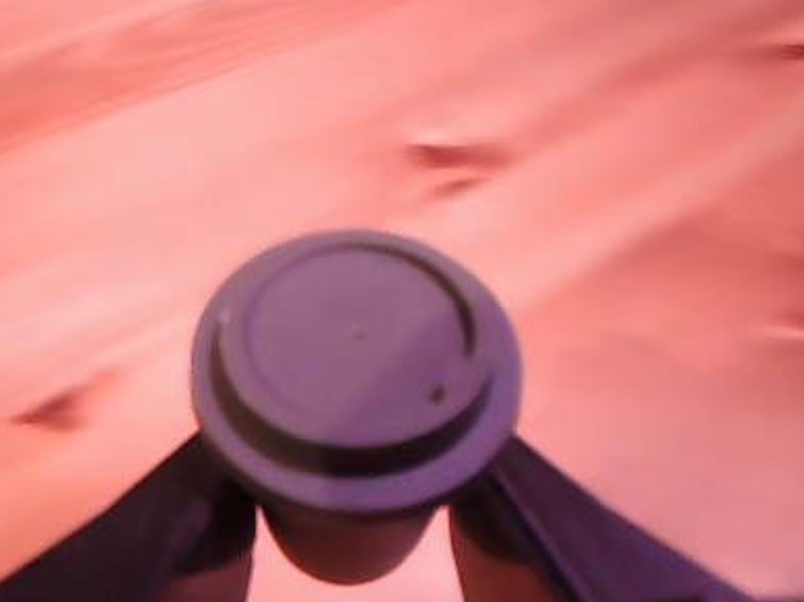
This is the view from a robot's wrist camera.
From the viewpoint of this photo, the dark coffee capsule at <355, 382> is 87 millimeters away.
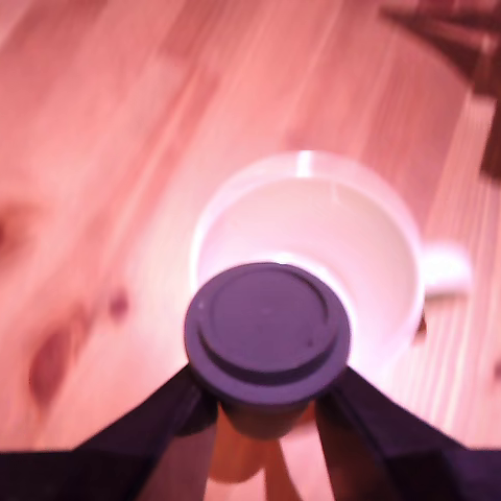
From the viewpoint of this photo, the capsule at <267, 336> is 86 millimeters away.
